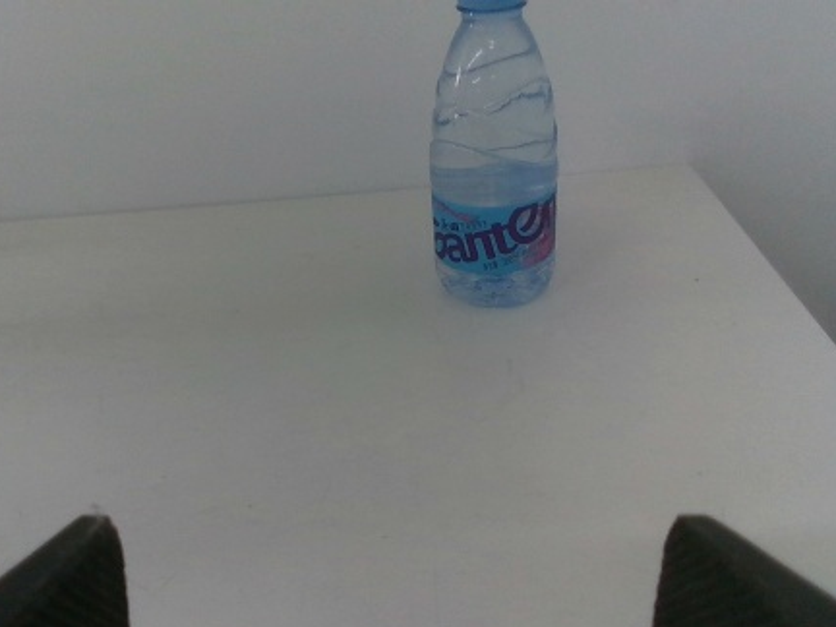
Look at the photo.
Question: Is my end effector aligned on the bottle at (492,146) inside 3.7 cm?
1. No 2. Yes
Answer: 1

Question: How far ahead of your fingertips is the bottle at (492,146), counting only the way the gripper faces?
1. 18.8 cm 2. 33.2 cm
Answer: 2

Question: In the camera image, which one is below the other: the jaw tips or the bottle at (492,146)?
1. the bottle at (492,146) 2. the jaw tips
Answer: 2

